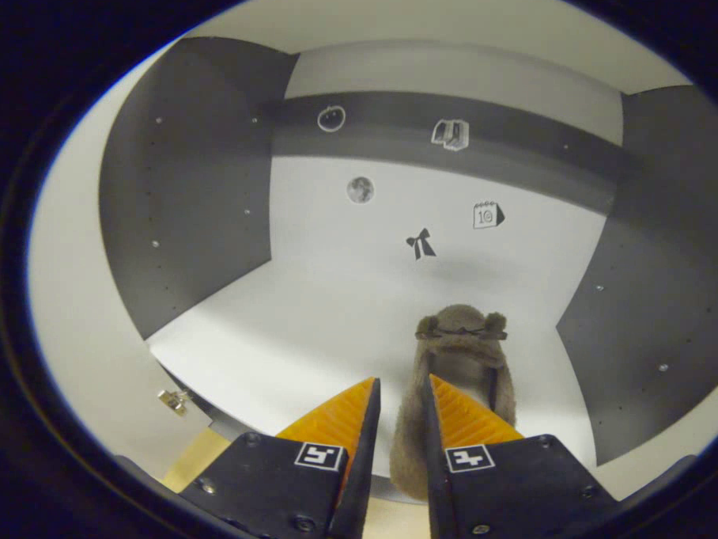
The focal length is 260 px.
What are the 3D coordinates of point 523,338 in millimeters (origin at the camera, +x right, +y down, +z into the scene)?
(225, 108, 285)

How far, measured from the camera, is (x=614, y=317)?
158 millimetres

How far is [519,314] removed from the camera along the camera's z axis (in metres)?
0.312

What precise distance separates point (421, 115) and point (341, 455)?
35.7cm

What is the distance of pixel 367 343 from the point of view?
0.273 metres

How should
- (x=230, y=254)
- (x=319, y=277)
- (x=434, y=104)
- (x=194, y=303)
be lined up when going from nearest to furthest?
(x=434, y=104), (x=194, y=303), (x=230, y=254), (x=319, y=277)

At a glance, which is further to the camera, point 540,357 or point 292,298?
point 292,298

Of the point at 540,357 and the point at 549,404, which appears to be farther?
the point at 540,357

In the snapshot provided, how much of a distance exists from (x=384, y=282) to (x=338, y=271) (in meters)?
0.078

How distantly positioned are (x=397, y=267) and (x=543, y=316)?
9.42 inches

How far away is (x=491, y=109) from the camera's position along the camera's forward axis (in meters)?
0.217

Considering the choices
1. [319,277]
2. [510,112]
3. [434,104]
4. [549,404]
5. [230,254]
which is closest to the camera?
[549,404]

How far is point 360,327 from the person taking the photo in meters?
0.298

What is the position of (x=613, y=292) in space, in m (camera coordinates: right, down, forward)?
(0.273, 0.025, 0.169)

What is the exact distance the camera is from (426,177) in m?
0.291

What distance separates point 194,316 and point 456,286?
36.6cm

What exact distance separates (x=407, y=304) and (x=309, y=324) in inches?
5.52

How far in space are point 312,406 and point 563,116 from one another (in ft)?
1.480

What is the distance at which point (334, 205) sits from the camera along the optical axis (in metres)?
0.357

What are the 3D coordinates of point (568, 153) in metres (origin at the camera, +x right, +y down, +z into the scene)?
(0.243, -0.170, 0.196)

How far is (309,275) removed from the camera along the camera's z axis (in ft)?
1.358

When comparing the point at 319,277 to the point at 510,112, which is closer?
the point at 510,112

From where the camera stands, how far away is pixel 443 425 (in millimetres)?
86
